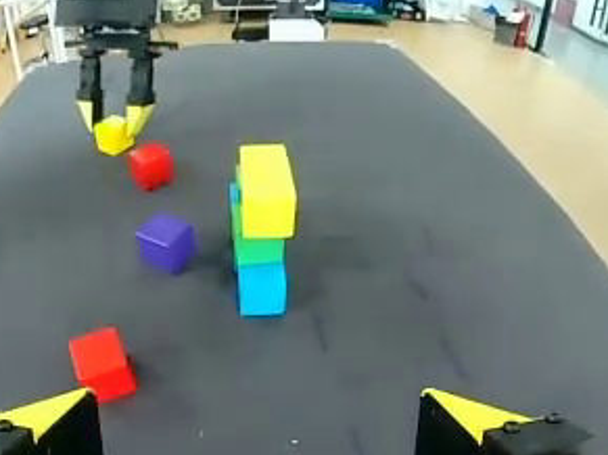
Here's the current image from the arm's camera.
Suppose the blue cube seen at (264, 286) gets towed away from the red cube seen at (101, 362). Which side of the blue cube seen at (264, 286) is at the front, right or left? right
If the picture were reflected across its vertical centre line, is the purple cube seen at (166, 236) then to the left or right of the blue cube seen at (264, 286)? right
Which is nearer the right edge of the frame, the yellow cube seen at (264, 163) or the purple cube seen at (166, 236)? the yellow cube
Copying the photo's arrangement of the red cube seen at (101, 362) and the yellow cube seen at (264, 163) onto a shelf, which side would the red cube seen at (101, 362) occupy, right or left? left
